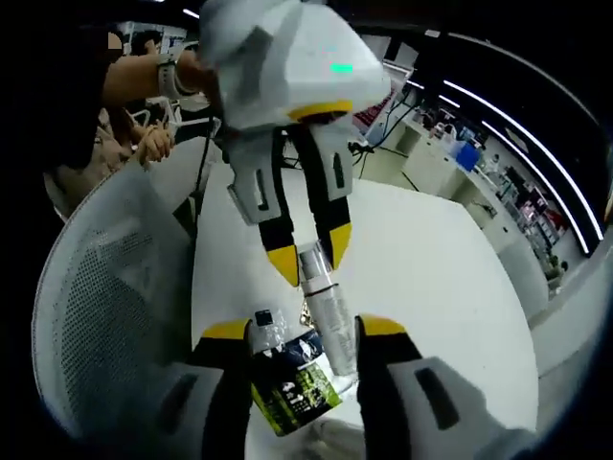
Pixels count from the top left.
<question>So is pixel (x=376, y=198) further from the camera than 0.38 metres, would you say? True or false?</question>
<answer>True.</answer>
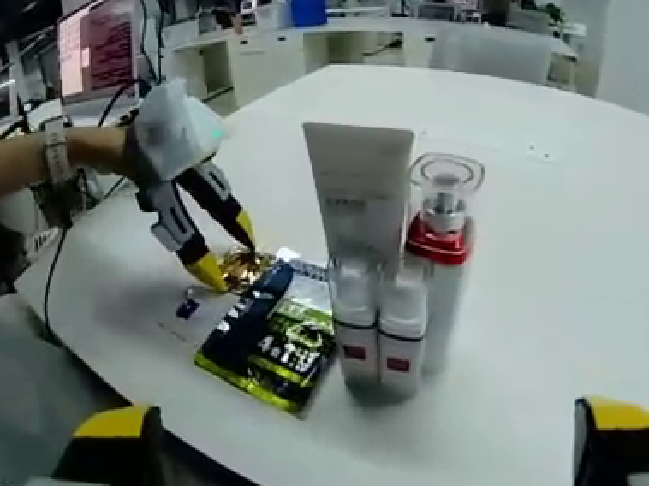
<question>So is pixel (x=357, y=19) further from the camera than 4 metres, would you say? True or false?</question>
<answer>False.</answer>
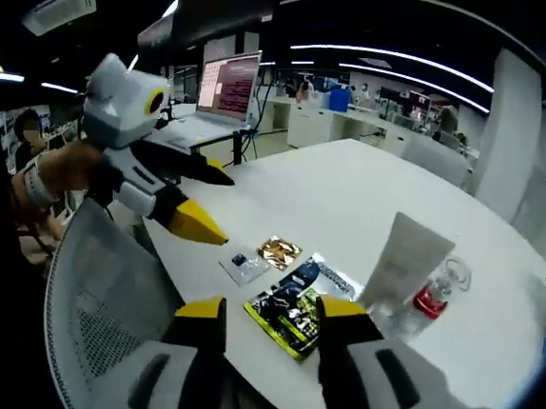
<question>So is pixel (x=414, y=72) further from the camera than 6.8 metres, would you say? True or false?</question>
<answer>False.</answer>
